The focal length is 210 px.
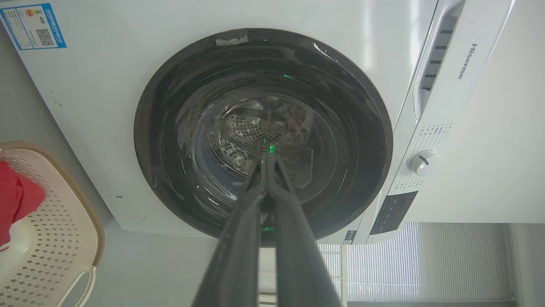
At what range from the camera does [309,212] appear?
49.2cm

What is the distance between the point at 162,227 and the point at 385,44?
66.4cm

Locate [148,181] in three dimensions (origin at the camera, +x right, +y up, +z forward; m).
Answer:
(-0.270, -0.075, 0.448)

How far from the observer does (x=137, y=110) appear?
0.384 metres

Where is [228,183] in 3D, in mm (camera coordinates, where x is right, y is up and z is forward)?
(-109, -90, 517)

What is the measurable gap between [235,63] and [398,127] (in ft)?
1.057

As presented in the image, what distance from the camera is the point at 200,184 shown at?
48.3 cm

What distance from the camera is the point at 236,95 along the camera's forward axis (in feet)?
1.227

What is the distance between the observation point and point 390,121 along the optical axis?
359 mm

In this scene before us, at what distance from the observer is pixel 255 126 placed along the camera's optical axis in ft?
1.455

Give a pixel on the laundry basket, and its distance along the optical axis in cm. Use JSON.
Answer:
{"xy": [64, 204], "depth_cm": 37.4}

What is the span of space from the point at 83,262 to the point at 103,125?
0.948ft

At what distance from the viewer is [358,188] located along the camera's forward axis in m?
0.433

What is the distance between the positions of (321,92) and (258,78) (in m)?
0.104

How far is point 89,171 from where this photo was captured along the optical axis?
19.97 inches

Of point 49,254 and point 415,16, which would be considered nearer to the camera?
point 415,16

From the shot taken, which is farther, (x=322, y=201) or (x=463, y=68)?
(x=322, y=201)
